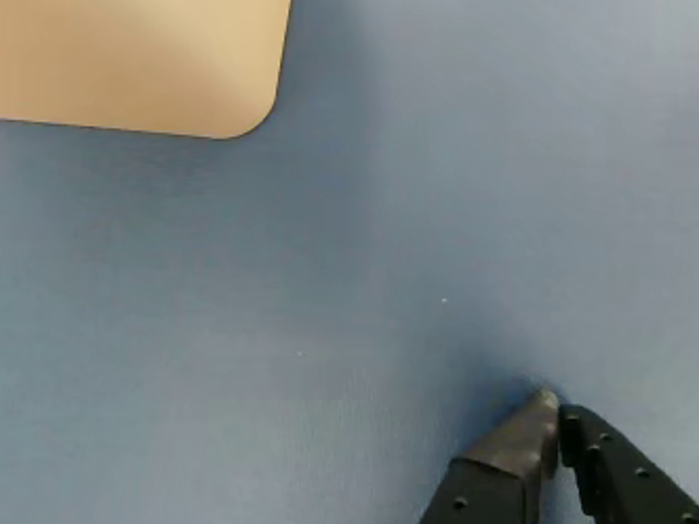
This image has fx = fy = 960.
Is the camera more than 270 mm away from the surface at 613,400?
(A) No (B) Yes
A
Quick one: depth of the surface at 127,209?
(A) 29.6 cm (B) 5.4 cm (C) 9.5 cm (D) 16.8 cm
D
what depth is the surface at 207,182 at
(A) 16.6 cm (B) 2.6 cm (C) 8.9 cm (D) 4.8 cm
A
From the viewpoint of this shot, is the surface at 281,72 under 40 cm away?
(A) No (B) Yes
B
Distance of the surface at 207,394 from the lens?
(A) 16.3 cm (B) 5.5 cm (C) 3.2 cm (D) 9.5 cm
A
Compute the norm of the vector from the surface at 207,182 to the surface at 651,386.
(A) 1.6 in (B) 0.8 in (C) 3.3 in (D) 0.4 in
C
